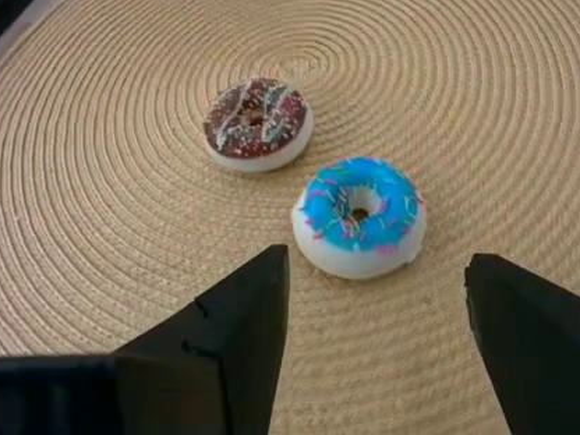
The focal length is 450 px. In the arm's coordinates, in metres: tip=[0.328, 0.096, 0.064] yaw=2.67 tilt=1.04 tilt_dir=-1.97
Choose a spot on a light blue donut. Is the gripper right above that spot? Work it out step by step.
Light blue donut: pixel (375, 233)
Spot straight below the gripper: (392, 350)
Offset right in the picture ~ -0.003 m
Offset up in the picture ~ 0.035 m
Picture right, in the arm's axes = (cos(yaw), sin(yaw)) = (cos(2.67), sin(2.67)) = (-0.891, 0.454)
Picture up, in the arm's axes = (-sin(yaw), cos(yaw)) = (-0.454, -0.891)
Move = offset right * picture right + offset up * picture up = -0.003 * (-0.891, 0.454) + 0.035 * (-0.454, -0.891) = (-0.013, -0.033) m
Goal = tip + move = (0.328, 0.096) + (-0.013, -0.033) = (0.315, 0.063) m
Distance to move = sqrt((-0.013)**2 + (-0.033)**2) = 0.035 m
Lined up (within 0.02 m)? 0.035 >= 0.02, so no
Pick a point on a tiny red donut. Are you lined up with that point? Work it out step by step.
Tiny red donut: pixel (258, 121)
Spot straight below the gripper: (392, 350)
Offset right in the picture ~ -0.050 m
Offset up in the picture ~ 0.092 m
Picture right, in the arm's axes = (cos(yaw), sin(yaw)) = (cos(2.67), sin(2.67)) = (-0.891, 0.454)
Picture up, in the arm's axes = (-sin(yaw), cos(yaw)) = (-0.454, -0.891)
Move = offset right * picture right + offset up * picture up = -0.050 * (-0.891, 0.454) + 0.092 * (-0.454, -0.891) = (0.003, -0.105) m
Goal = tip + move = (0.328, 0.096) + (0.003, -0.105) = (0.331, -0.009) m
Distance to move = sqrt(0.003**2 + (-0.105)**2) = 0.105 m
Lined up (within 0.02 m)? 0.105 >= 0.02, so no
